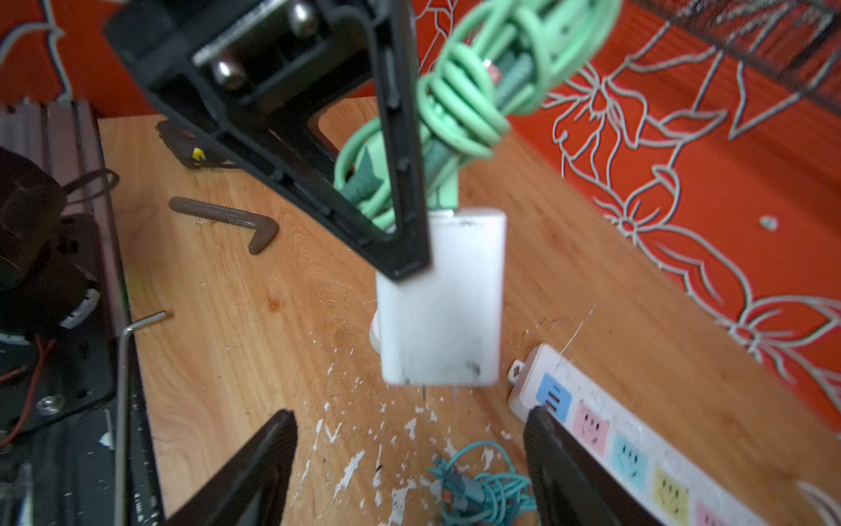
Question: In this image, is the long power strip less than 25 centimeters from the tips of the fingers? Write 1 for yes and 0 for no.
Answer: 0

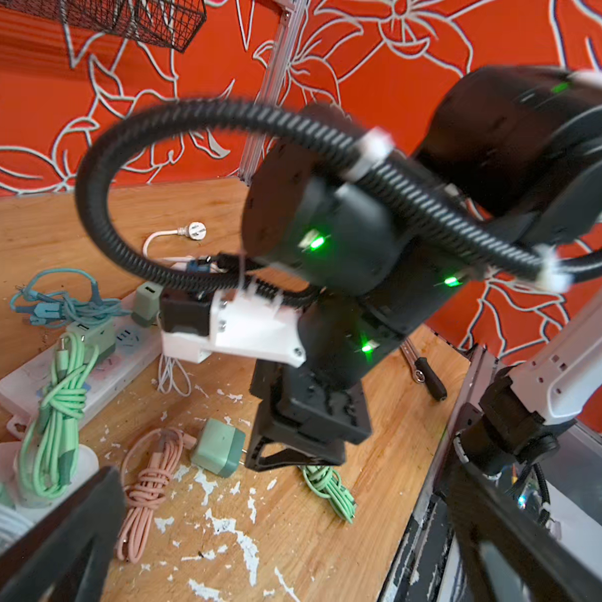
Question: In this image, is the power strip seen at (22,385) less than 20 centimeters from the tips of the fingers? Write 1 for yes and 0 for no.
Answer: 0

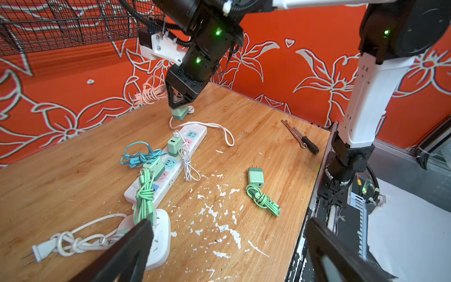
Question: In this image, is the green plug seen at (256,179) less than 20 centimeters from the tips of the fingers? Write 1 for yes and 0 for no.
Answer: 0

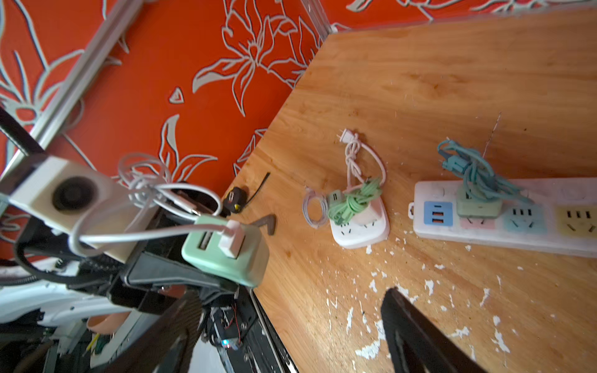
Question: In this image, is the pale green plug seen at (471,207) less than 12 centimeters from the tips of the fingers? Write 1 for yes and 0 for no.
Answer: 0

